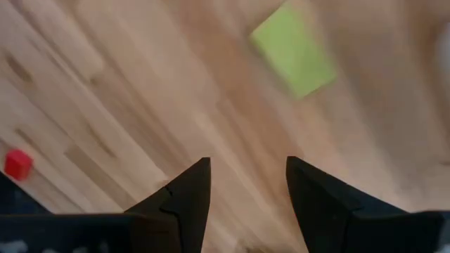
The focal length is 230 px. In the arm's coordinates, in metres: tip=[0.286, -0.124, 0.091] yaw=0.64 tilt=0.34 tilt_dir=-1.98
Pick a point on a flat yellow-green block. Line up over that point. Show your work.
Flat yellow-green block: at (294, 48)
Going straight down, the gripper lands at: (277, 91)
Offset right in the picture ≈ 0.009 m
Offset up in the picture ≈ 0.038 m
Picture right, in the arm's axes = (cos(yaw), sin(yaw)) = (cos(0.64), sin(0.64)) = (0.802, 0.597)
Picture up, in the arm's axes = (-sin(yaw), cos(yaw)) = (-0.597, 0.802)
Move = offset right × picture right + offset up × picture up = 0.009 × (0.802, 0.597) + 0.038 × (-0.597, 0.802) = (-0.015, 0.036) m
New position = tip + move = (0.286, -0.124) + (-0.015, 0.036) = (0.271, -0.088) m
Length of the move = √((-0.015)² + 0.036²) = 0.039 m
Lined up before moving (within 0.02 m)? 0.039 ≥ 0.02, so no
